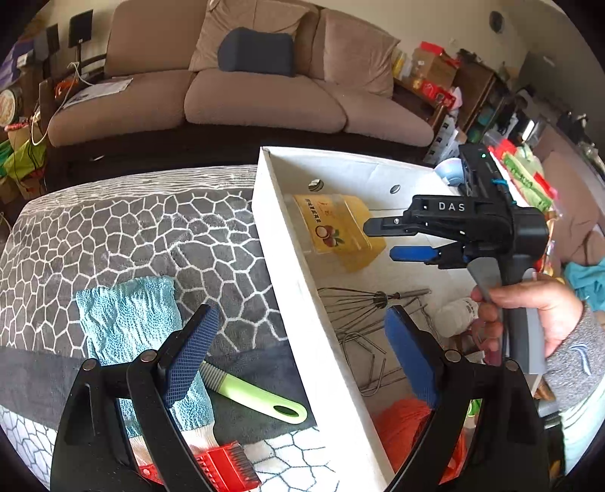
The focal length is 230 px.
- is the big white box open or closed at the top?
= It's open at the top, with items visible inside.
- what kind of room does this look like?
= It looks like a cluttered living room with a brown couch in the background.
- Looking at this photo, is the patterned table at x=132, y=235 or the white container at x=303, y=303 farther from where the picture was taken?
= patterned table
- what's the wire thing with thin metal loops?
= It's a metal whisk.
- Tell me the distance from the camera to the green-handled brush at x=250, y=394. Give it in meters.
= 0.171
